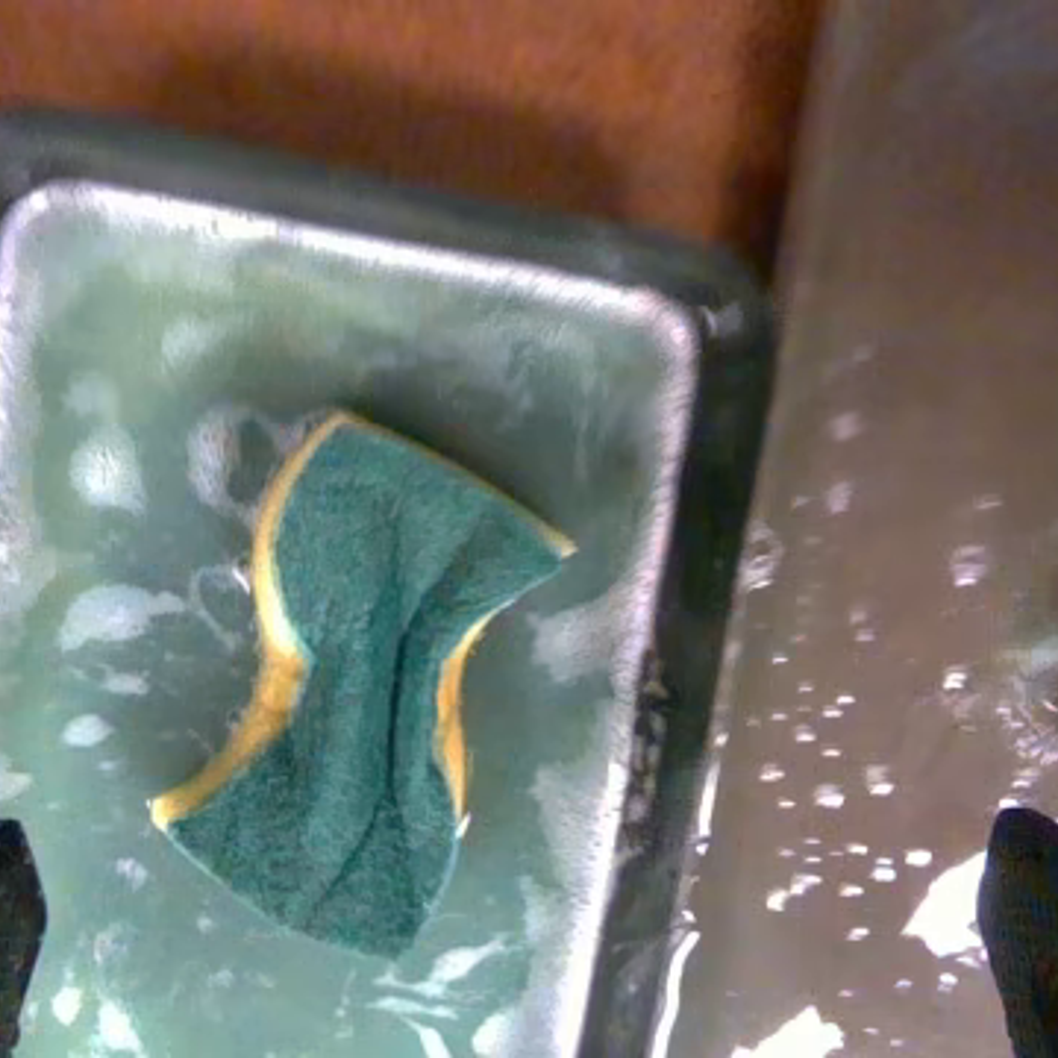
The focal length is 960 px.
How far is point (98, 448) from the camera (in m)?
0.23
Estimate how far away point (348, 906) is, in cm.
22.8
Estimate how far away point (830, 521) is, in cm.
27.3
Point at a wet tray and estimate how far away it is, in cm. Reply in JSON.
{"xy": [171, 292], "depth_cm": 23.1}
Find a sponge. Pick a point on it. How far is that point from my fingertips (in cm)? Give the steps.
Where the fingertips would meet: pixel (510, 869), depth ~ 9.5 cm
Sponge: pixel (401, 548), depth ~ 22.2 cm
Forward = object depth - fingertip depth = 22.2 - 9.5 = 12.7 cm
Right of the fingertips ~ -2.7 cm
Down from the fingertips ~ -3.0 cm
Straight-line distance = sqrt(forward**2 + right**2 + down**2) = sqrt(12.7**2 + (-2.7)**2 + (-3.0)**2) = 13.3 cm
